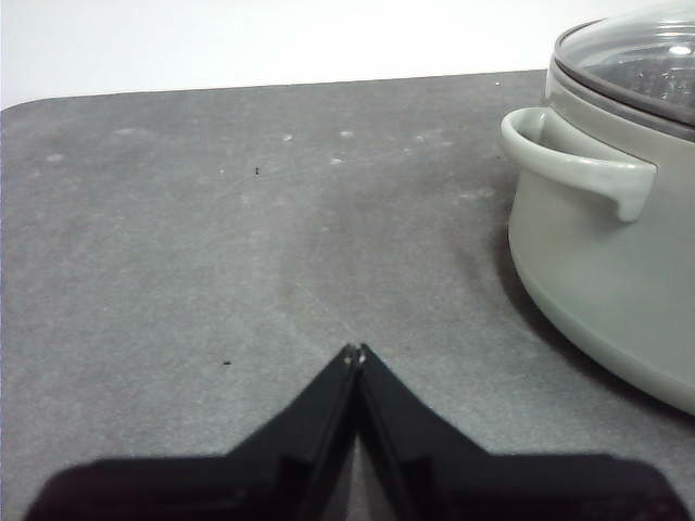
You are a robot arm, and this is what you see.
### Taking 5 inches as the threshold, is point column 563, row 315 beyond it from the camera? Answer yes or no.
yes

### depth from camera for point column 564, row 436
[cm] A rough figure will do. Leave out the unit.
23

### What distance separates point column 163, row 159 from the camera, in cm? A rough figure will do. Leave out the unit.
50

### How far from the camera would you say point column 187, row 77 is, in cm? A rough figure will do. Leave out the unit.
69

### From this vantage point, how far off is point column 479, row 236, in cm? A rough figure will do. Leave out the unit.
37

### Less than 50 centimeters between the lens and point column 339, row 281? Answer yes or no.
yes

